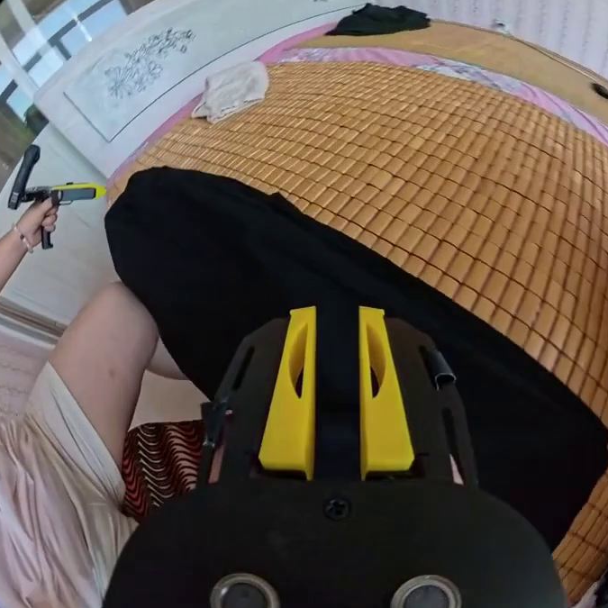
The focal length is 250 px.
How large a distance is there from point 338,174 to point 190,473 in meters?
0.561

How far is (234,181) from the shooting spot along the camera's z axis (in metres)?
0.418

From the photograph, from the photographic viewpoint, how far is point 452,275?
26.9cm

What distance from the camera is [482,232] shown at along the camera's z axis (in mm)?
277

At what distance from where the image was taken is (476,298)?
24.9 cm

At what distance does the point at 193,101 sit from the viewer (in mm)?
861

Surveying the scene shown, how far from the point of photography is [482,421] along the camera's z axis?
0.196 meters

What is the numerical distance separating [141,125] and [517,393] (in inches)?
56.19

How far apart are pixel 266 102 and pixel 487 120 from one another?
1.917ft

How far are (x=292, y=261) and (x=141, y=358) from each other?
13.79 inches

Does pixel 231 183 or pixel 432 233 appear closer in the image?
pixel 432 233

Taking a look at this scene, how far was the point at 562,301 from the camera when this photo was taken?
0.206m

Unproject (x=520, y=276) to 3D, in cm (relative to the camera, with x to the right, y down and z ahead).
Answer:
(26.4, -3.7, 23.7)

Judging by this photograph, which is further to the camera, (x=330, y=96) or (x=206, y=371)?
(x=330, y=96)

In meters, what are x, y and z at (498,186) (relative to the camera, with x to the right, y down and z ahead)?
(0.296, -0.188, 0.293)

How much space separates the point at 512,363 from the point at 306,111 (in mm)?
644

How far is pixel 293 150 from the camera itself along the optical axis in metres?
0.449

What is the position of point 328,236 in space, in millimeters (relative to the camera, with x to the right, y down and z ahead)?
(31, -90, 329)

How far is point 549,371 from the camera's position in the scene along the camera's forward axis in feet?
0.615

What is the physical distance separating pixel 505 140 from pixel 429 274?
36.0 centimetres

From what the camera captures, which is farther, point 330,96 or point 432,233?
point 330,96

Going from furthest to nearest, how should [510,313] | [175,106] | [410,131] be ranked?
1. [175,106]
2. [410,131]
3. [510,313]

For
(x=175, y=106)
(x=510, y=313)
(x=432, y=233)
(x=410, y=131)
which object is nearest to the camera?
(x=510, y=313)
